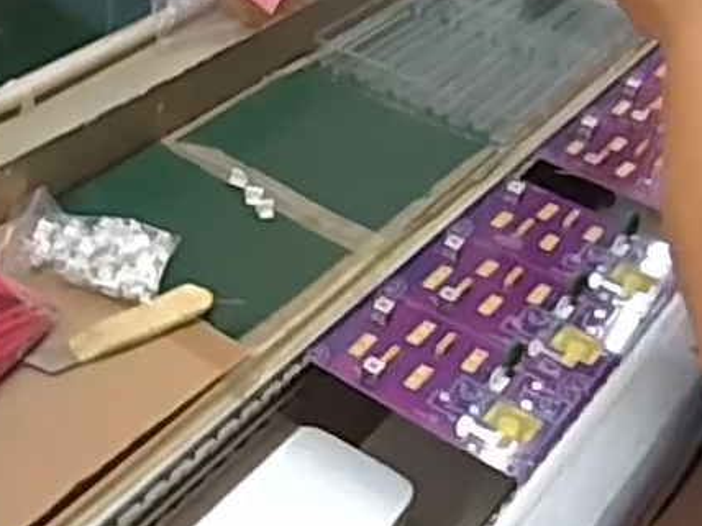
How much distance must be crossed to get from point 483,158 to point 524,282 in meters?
0.131

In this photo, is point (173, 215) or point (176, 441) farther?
point (173, 215)

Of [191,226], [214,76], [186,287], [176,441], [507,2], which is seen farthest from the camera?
[507,2]

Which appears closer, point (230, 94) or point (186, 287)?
point (186, 287)

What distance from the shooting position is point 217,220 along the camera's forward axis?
703 millimetres

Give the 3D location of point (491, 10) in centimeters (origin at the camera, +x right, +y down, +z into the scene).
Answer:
(12.6, -23.0, 99.5)

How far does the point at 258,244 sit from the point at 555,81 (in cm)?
33.9

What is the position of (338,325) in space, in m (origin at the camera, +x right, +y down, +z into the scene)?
(-0.008, 0.038, 0.646)

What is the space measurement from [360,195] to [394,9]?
0.554 ft

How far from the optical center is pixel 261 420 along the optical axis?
0.615m

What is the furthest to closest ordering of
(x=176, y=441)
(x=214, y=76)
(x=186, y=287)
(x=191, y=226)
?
(x=214, y=76) → (x=191, y=226) → (x=186, y=287) → (x=176, y=441)

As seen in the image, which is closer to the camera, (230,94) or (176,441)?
(176,441)

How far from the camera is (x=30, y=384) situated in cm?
56.8

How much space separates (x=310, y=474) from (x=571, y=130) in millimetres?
383

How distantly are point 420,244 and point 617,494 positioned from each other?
0.734 feet

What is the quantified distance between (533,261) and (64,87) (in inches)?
20.52

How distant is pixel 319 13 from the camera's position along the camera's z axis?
0.860m

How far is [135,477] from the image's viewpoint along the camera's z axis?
0.532m

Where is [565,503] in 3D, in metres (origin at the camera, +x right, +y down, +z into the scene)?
(0.108, 0.123, 0.547)

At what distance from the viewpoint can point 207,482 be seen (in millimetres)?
588

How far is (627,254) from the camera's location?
29.09 inches

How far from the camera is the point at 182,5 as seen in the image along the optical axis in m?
1.135

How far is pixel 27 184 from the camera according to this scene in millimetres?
664
